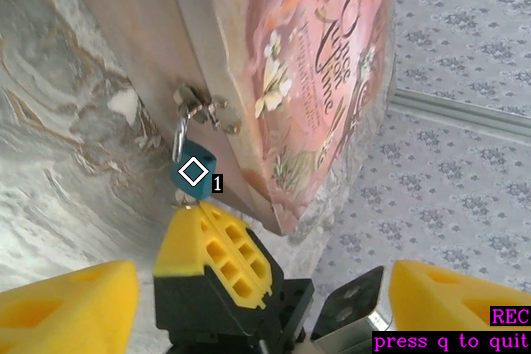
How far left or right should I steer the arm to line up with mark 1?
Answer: 3.5 cm left
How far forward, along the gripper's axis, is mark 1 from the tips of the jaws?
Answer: 8.3 cm
